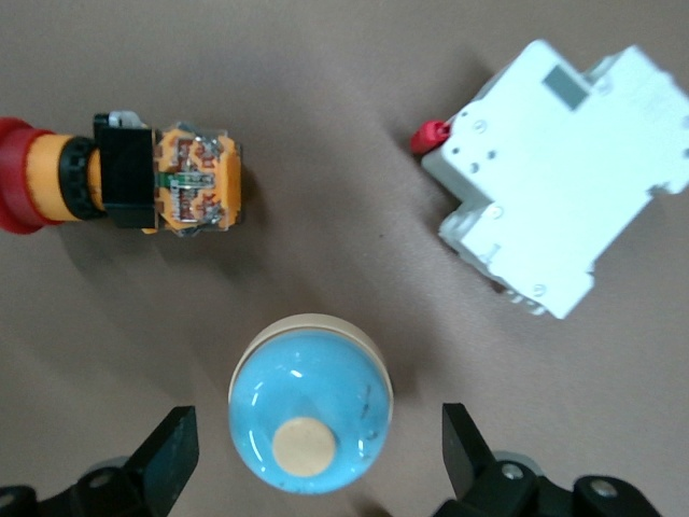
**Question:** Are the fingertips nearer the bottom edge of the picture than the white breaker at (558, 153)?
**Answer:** yes

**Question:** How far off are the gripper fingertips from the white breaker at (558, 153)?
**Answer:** ~12.5 centimeters

